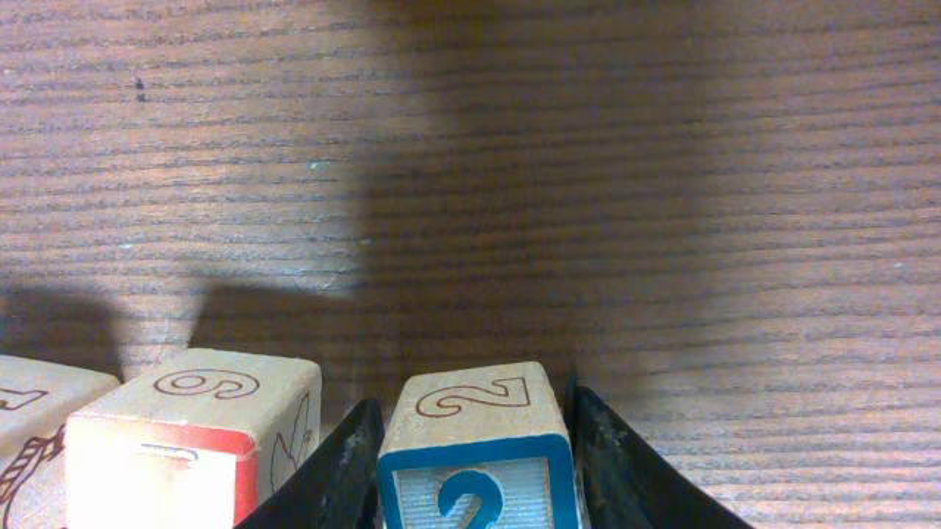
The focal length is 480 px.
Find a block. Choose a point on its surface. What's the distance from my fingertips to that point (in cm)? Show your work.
Where the fingertips would meet: at (464, 437), depth ≈ 9.5 cm
Block: at (475, 470), depth ≈ 7.1 cm
Ahead = object depth - fingertip depth = 7.1 - 9.5 = -2.4 cm
Right of the fingertips ≈ 0.2 cm
Down from the fingertips ≈ -0.4 cm
Distance = √(ahead² + right² + down²) = √((-2.4)² + 0.2² + (-0.4)²) = 2.4 cm
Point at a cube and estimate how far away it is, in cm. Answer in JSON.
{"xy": [47, 390], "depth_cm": 9.2}
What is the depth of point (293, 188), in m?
0.096
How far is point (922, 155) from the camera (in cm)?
9.2
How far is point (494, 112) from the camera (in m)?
0.093
